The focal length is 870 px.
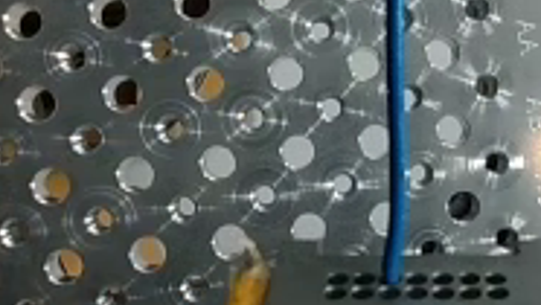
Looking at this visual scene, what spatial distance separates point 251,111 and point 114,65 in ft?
0.113

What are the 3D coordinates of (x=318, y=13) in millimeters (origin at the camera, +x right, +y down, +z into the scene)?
(12, -35, 220)

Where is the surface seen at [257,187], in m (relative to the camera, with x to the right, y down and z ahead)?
(-0.003, 0.009, 0.221)

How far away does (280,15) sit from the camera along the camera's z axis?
0.722 ft

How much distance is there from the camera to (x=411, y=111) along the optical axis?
220mm

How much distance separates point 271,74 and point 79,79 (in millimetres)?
46

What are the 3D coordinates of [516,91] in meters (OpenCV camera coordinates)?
(0.063, -0.016, 0.218)

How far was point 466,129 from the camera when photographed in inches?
8.62

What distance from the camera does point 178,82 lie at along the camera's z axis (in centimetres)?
22.2

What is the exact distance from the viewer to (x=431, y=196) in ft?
0.721

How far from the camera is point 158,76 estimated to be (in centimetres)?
22.2

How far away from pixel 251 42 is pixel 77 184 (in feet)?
0.180

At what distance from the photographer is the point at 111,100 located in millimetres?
222

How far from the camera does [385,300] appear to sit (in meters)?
0.117

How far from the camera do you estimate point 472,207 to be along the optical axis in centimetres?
22.0

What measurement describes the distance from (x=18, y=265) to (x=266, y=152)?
0.214 ft

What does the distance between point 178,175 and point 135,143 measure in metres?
0.013

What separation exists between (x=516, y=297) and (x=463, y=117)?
110 mm
